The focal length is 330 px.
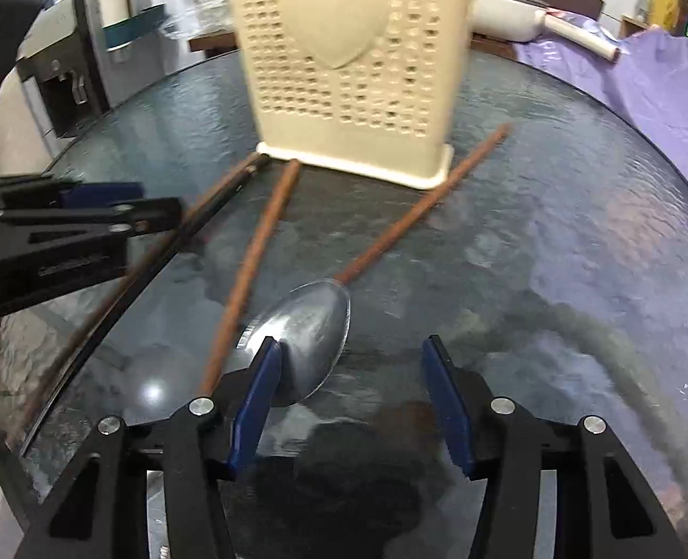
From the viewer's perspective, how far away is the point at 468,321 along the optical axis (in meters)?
0.140

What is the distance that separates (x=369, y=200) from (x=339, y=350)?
102 millimetres

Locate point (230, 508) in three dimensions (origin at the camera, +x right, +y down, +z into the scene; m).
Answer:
(-0.042, 0.085, 0.094)

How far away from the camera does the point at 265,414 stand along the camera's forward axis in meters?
0.092

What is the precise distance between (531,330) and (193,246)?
0.180m

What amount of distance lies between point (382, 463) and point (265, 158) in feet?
0.655

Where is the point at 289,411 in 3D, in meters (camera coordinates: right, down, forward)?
(-0.021, 0.051, 0.118)

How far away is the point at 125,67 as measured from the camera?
23.23 inches

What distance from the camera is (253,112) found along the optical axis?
0.275 m

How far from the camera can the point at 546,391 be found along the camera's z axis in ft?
0.383

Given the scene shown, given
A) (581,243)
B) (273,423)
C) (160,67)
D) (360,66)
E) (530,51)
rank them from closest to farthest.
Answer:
(273,423) < (360,66) < (581,243) < (530,51) < (160,67)

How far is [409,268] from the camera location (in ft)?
0.519

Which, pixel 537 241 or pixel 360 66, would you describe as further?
pixel 537 241

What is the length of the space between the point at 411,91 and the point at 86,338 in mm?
214

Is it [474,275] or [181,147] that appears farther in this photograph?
[181,147]

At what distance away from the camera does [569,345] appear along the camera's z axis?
12.9 centimetres

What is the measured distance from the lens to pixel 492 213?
0.182m

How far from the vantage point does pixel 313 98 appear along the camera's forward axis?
0.566ft

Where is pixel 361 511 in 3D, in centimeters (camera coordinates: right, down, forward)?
(0.6, 8.2, 9.5)

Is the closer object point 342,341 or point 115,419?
point 115,419

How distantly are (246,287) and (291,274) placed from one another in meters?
0.023

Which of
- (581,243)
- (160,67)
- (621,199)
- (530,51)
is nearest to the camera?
(581,243)

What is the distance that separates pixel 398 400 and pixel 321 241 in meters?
0.089
